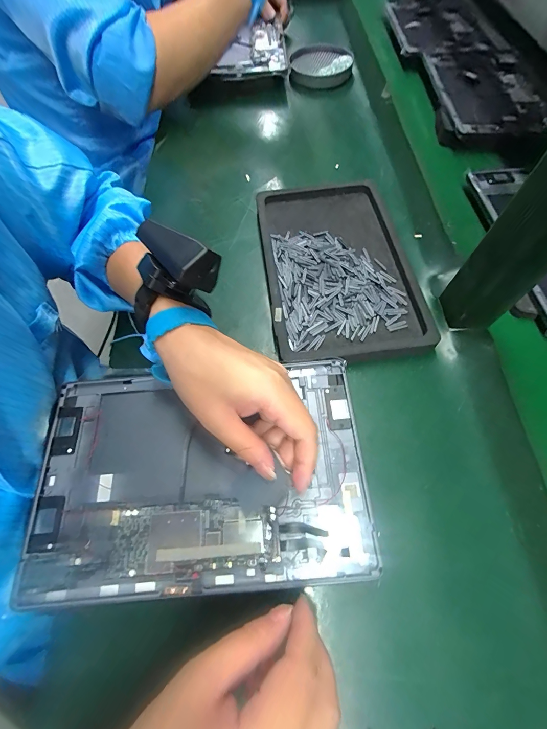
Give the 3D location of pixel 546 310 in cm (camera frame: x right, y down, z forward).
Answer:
(28.9, -5.7, 32.9)

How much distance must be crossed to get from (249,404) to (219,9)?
619 mm

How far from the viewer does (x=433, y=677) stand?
8.33 inches

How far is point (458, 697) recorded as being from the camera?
0.207m

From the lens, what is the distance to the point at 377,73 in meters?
0.561

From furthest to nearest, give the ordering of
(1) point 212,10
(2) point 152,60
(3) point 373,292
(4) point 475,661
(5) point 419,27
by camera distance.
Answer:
(5) point 419,27 → (1) point 212,10 → (2) point 152,60 → (3) point 373,292 → (4) point 475,661

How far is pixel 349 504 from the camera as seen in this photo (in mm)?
240

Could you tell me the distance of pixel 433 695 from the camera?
20.8cm

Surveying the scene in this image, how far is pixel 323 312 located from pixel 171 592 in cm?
26.7

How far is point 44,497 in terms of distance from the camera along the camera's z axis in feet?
0.815

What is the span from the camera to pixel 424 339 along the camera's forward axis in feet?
0.990

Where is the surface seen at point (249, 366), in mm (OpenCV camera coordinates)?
(-15, 2, 203)

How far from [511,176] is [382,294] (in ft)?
0.947

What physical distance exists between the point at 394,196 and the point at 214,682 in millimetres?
507

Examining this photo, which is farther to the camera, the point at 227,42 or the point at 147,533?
the point at 227,42

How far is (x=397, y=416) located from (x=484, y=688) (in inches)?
7.37

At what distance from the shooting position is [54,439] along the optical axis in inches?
10.49

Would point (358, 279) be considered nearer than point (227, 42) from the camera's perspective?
Yes

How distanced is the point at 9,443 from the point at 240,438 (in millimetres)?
168

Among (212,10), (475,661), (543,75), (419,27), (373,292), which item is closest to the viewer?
(475,661)

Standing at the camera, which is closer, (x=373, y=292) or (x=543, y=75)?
(x=373, y=292)

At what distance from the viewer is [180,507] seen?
0.242 meters

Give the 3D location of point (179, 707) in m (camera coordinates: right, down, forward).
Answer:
(-0.041, 0.152, 0.140)
